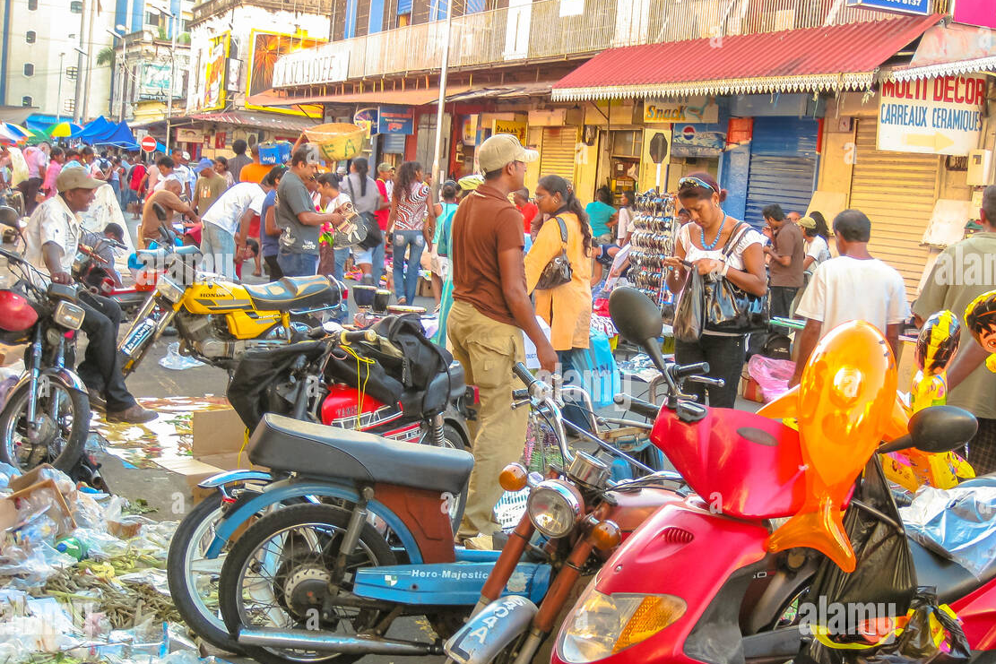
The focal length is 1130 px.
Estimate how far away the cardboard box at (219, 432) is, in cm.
646.9
